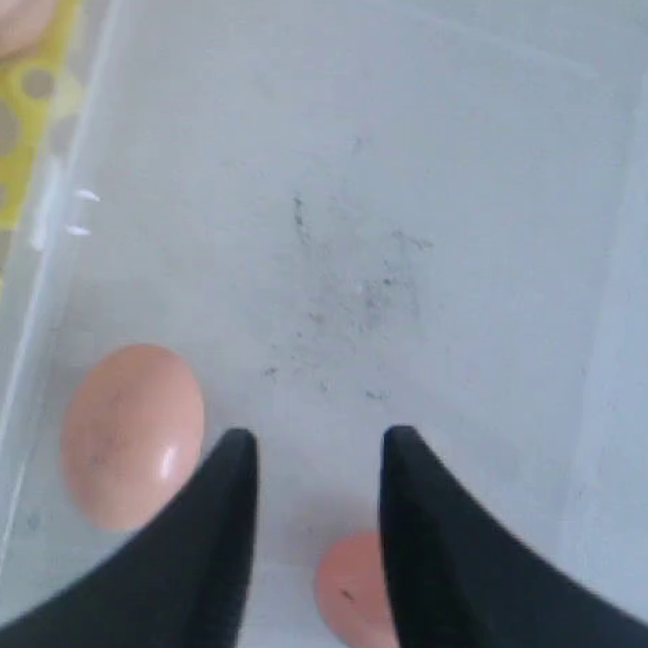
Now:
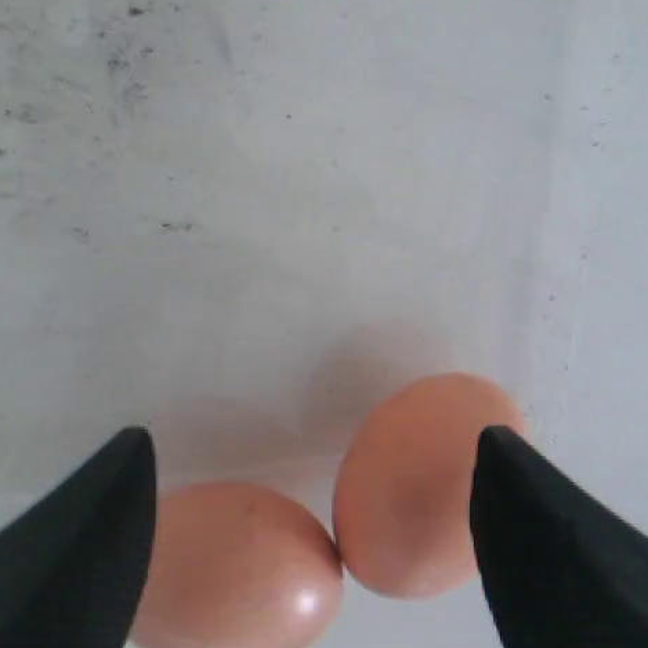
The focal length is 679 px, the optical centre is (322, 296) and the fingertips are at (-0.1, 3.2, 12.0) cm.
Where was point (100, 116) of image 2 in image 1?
[355, 328]
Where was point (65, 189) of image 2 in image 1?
[325, 362]
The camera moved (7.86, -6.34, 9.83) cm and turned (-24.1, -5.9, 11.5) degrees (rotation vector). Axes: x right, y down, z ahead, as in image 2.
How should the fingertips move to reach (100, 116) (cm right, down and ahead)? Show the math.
Same point in image 1: (355, 328)
Lens distortion: small
With the camera's turn undone = (355, 328) rotated by (24.1, 5.9, -11.5) degrees = (407, 15)
Parallax in x = 407 − 100 = 307 px
Pixels from centre = 407 − 322 = 85 px
Depth = (focal length × move right − pixels from centre × move ahead) ÷ parallax = (679 × 7.86 − 85 × 9.83) ÷ 307 = (5336.94 − 835.55) ÷ 307 = 4501.39 ÷ 307 = 14.7 cm
Right of the camera = (x − centre x) × depth ÷ focal length = (100 − 322) × 14.7 ÷ 679 = -4.8 cm
Down from the camera = (y − centre y) × depth ÷ focal length = (116 − 296) × 14.7 ÷ 679 = -3.9 cm
From the fingertips = (right, down, depth) − fingertips = (-4.8, -3.9, 14.7) − (-0.1, 3.2, 12.0) = (-4.7, -7.1, 2.7) cm
Would the fingertips close on that exact spot? no
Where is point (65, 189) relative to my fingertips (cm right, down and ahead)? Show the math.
Same point in image 1: (325, 362)
Lens distortion: small
With the camera's turn undone = (325, 362) rotated by (24.1, 5.9, -11.5) degrees = (381, 60)
Parallax in x = 381 − 65 = 316 px
Pixels from centre = 381 − 322 = 59 px
Depth = (focal length × move right − pixels from centre × move ahead) ÷ parallax = (679 × 7.86 − 59 × 9.83) ÷ 316 = (5336.94 − 579.97) ÷ 316 = 4756.97 ÷ 316 = 15.1 cm
Right of the camera = (x − centre x) × depth ÷ focal length = (65 − 322) × 15.1 ÷ 679 = -5.7 cm
Down from the camera = (y − centre y) × depth ÷ focal length = (189 − 296) × 15.1 ÷ 679 = -2.4 cm
From the fingertips = (right, down, depth) − fingertips = (-5.7, -2.4, 15.1) − (-0.1, 3.2, 12.0) = (-5.6, -5.6, 3.1) cm
Would the fingertips close on that exact spot? no
